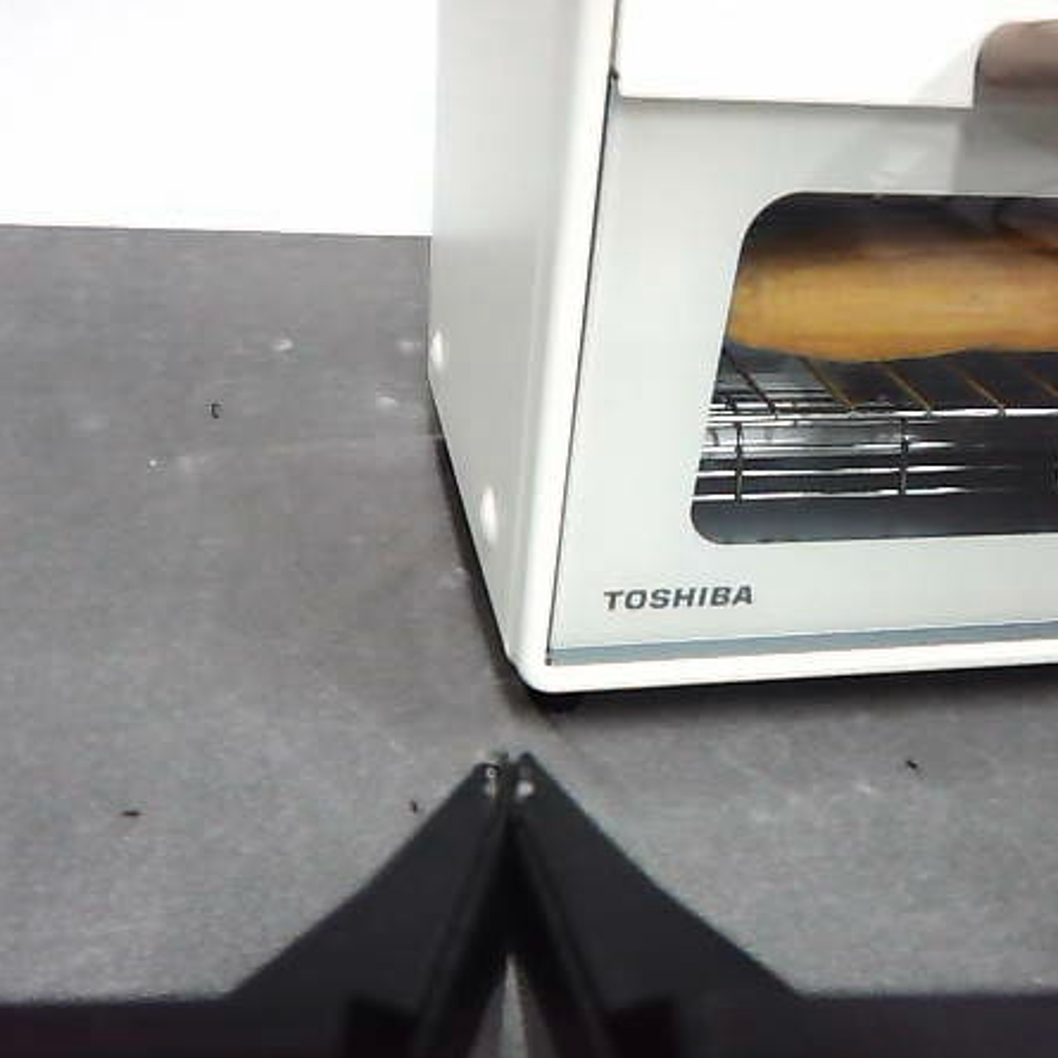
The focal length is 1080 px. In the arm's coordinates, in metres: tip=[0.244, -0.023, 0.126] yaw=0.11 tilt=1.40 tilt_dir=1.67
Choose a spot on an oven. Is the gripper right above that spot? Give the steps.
Oven: at (540, 360)
Spot straight below the gripper: below the picture
Error right in the picture ~ 0.005 m
Error up in the picture ~ 0.138 m
Picture right, in the arm's axes = (cos(yaw), sin(yaw)) = (cos(0.11), sin(0.11)) = (0.994, 0.110)
Picture up, in the arm's axes = (-sin(yaw), cos(yaw)) = (-0.110, 0.994)
Move = error right * picture right + error up * picture up = 0.005 * (0.994, 0.110) + 0.138 * (-0.110, 0.994) = (-0.010, 0.138) m
New position = tip + move = (0.244, -0.023) + (-0.010, 0.138) = (0.234, 0.115) m
Distance to move = sqrt((-0.010)**2 + 0.138**2) = 0.138 m
Lined up (within 0.02 m)? 0.138 >= 0.02, so no
